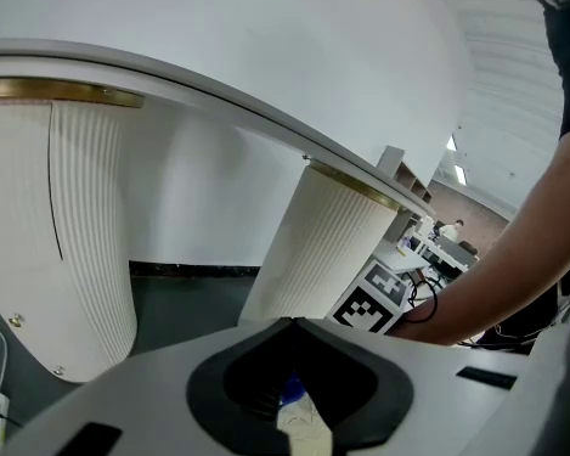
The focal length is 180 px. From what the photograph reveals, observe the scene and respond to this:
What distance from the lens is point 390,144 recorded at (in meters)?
0.987

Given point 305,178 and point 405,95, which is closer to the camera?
point 305,178

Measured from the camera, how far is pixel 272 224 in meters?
0.926

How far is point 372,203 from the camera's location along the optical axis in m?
0.379

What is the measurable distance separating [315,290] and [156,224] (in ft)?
2.142

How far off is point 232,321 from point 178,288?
301mm

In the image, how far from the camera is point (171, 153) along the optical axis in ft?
1.839

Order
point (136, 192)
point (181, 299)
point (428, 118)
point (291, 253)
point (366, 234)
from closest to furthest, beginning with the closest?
point (366, 234) → point (291, 253) → point (136, 192) → point (181, 299) → point (428, 118)

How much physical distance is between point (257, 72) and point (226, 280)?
96.8cm

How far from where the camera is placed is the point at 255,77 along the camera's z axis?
540 millimetres

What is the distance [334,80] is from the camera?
25.65 inches

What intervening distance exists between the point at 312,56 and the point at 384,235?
1.382m

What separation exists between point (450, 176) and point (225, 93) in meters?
5.502

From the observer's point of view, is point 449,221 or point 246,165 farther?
point 449,221

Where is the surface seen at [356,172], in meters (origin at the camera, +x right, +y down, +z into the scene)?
(0.108, -0.085, 0.259)

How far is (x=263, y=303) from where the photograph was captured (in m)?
0.574

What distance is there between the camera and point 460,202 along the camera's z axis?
11.108ft

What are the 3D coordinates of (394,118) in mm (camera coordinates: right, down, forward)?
(648, -655, 895)

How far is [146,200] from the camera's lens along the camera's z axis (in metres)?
0.593

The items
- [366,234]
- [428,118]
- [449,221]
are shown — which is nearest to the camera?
[366,234]

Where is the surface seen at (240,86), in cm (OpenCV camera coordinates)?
(-16.0, -49.3, 53.9)

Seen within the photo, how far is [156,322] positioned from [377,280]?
2.604 ft

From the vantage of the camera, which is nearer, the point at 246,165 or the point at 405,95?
the point at 246,165
